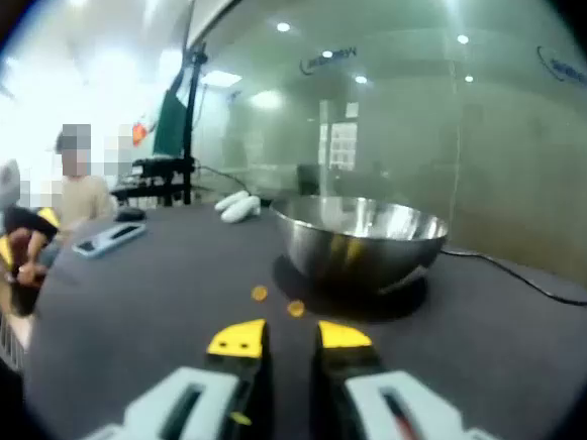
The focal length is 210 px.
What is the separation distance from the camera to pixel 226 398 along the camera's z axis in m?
0.044

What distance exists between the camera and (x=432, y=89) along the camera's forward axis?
0.363 m

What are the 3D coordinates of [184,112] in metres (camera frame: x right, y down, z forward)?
(-0.470, -0.470, 0.750)

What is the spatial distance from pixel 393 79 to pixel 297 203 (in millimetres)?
465

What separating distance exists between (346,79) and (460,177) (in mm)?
429

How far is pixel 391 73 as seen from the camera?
0.429 m

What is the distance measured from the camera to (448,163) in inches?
15.18

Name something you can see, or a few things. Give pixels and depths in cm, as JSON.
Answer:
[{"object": "phone", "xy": [109, 239], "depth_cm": 28.3}, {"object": "stainless steel bowl", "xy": [359, 240], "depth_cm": 13.9}]

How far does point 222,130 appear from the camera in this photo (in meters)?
1.102

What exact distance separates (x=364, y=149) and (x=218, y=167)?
36.05 inches

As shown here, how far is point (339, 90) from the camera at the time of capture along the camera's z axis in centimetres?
55.7

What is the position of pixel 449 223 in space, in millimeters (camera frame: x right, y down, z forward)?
(366, 6, 404)

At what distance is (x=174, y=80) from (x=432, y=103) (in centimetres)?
75.6

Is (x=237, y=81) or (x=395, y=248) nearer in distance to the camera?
(x=395, y=248)

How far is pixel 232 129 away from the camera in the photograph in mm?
1016

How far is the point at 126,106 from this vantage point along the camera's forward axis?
2205mm

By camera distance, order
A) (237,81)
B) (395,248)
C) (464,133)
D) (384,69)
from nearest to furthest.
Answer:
(395,248) → (464,133) → (384,69) → (237,81)

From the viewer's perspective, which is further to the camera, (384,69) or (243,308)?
(384,69)
